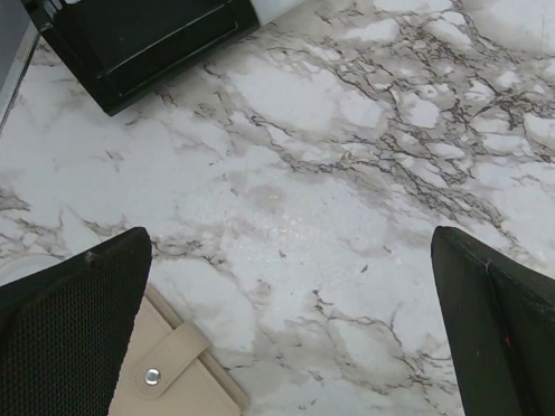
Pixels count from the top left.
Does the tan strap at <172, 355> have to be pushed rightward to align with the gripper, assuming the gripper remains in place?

yep

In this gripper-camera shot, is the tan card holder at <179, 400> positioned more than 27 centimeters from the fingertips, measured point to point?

nope

